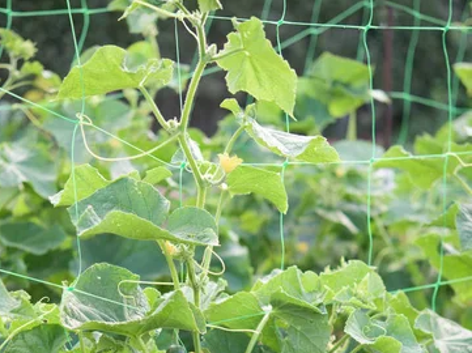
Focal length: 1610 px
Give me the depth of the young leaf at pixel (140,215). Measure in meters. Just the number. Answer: 1.76
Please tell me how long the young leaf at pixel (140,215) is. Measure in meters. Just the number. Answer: 0.16
